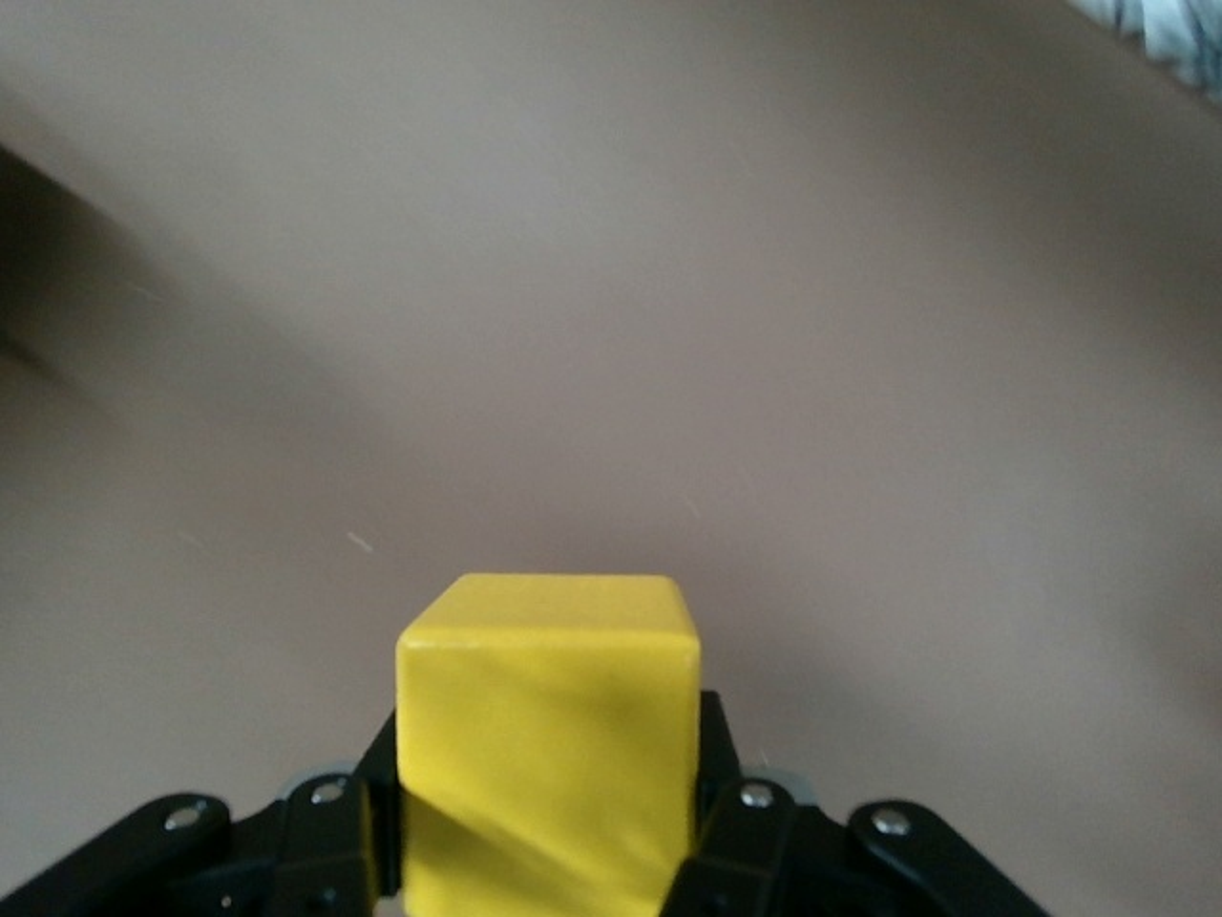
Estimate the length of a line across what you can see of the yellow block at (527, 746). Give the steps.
Actual span ≈ 5.0 cm
Edges: (398, 746), (695, 746)
Span in pixels = 695 − 398 = 297 px
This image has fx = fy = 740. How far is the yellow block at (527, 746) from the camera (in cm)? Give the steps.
Distance = focal length × actual span ÷ span in pixels = 740 × 5.0 ÷ 297 = 12.5 cm
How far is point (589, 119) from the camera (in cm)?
39.7
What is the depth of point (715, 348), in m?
0.406
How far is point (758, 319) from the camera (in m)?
0.403
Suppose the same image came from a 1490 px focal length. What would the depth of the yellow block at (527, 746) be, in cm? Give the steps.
Distance = focal length × actual span ÷ span in pixels = 1490 × 5.0 ÷ 297 = 25.1 cm
